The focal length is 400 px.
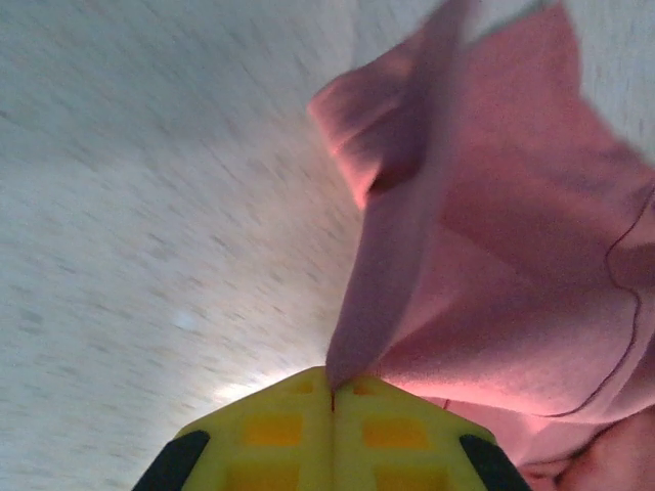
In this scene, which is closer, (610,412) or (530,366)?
(530,366)

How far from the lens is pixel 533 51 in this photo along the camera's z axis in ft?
0.589

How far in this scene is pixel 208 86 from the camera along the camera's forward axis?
0.534 ft

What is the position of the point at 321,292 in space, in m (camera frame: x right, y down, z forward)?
(-0.003, 0.022, 0.187)

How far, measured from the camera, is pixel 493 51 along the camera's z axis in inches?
6.99

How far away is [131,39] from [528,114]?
0.176 metres

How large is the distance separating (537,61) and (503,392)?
0.501ft

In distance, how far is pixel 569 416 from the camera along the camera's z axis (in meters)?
0.200

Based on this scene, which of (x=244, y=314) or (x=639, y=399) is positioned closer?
(x=244, y=314)

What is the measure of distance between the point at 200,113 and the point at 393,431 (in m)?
0.144

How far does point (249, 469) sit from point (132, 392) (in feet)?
0.503

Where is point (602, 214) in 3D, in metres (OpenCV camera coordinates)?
(0.142, -0.016, 0.203)

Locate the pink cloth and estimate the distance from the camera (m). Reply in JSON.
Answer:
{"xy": [512, 256], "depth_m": 0.198}

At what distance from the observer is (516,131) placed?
187 millimetres

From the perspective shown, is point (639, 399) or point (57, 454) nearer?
point (57, 454)

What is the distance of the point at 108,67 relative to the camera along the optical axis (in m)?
0.156

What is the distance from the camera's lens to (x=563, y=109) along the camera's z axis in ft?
0.617

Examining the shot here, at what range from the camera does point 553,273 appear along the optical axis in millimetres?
202
